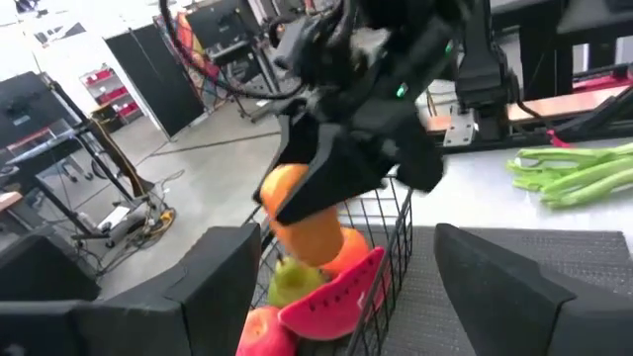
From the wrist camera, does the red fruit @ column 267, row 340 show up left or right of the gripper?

Left

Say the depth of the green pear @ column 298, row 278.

0.390 metres

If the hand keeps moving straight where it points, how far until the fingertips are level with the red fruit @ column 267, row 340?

0.165 metres

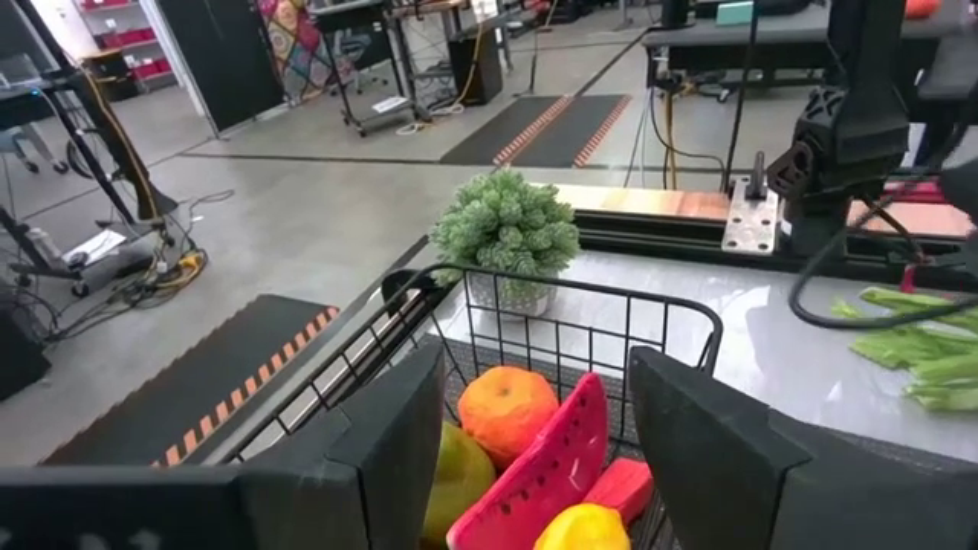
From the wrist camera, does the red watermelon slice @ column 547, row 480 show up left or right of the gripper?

Right

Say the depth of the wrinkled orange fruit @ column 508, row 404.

0.346 metres

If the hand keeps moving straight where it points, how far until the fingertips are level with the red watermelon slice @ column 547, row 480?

0.146 metres

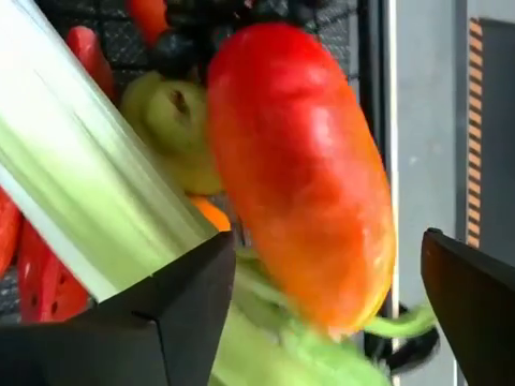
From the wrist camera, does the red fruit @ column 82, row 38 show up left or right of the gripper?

Left

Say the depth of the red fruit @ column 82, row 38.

0.157 metres

